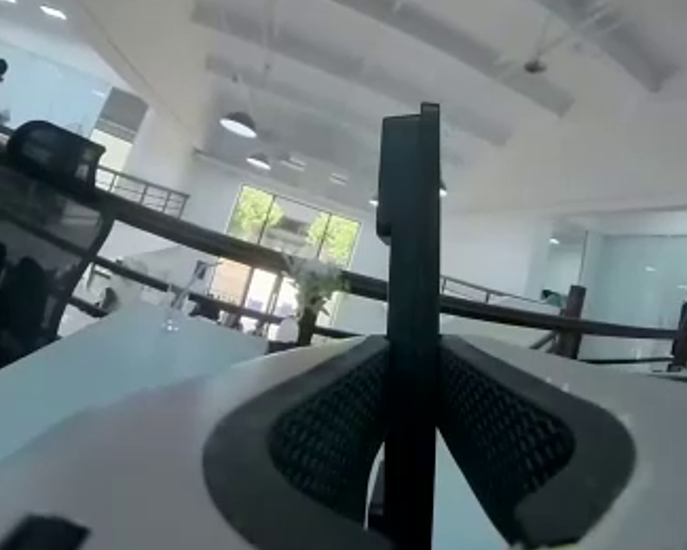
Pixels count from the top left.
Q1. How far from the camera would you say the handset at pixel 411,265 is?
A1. About 10.7 cm.

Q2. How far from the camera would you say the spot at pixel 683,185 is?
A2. About 184.4 cm.

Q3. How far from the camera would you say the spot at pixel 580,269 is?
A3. About 436.0 cm.

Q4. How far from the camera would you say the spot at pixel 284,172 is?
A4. About 743.7 cm.

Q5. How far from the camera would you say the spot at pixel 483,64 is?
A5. About 304.1 cm.

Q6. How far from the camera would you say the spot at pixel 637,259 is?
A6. About 370.0 cm.

